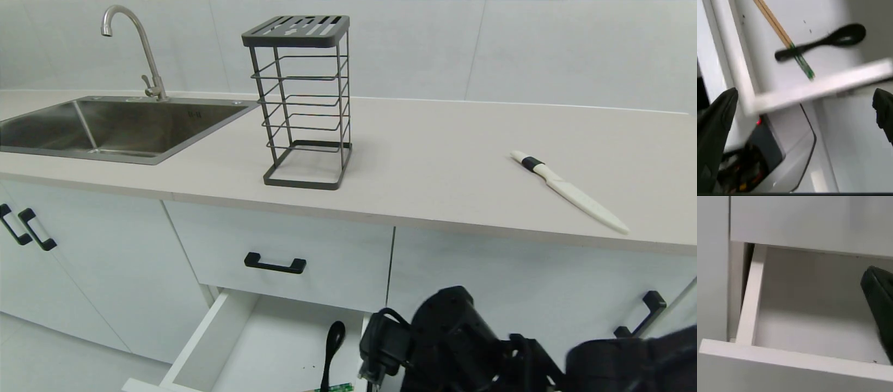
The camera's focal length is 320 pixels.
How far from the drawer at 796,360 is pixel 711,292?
About 24.0cm
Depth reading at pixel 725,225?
About 41.3cm
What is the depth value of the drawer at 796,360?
About 29.8cm
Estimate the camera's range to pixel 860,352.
About 57.2cm
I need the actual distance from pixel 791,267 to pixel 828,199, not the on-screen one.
About 31.8cm
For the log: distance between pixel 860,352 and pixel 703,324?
About 27.3cm
